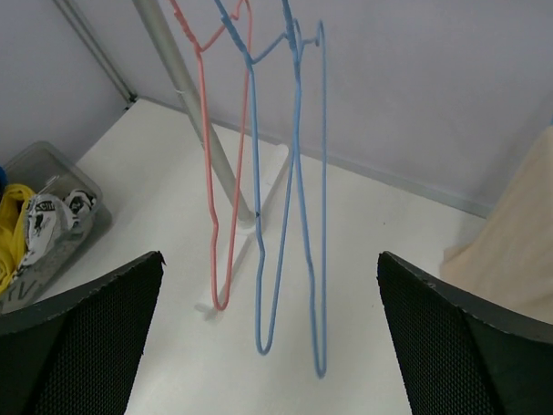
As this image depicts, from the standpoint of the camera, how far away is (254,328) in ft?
1.862

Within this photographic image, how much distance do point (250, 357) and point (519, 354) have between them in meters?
0.527

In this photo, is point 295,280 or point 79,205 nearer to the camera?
point 295,280

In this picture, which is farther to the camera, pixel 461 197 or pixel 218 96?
pixel 218 96

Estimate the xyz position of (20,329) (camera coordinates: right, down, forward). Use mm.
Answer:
(-52, 25, 72)

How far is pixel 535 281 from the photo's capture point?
0.305 meters

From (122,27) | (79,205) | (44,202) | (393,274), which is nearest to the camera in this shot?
(393,274)

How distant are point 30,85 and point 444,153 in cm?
87.4

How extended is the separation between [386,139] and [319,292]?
0.921ft

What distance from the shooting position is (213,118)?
2.835 ft

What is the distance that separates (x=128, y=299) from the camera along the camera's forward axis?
11.5 cm

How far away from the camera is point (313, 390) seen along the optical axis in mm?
502

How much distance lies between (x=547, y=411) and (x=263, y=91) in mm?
674

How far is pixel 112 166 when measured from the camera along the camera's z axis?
0.838m

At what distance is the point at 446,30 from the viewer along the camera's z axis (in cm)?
41.0

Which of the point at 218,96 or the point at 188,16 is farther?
the point at 218,96

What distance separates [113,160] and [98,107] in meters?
0.205

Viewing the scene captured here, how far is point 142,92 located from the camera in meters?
0.958

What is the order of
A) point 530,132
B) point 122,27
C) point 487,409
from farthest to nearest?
point 122,27, point 530,132, point 487,409

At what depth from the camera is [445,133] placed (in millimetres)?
530

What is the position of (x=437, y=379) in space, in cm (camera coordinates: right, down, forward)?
(4.4, 4.7, 9.7)

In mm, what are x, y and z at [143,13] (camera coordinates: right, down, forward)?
(-114, -166, 303)

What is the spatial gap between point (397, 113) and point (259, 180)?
0.943 feet
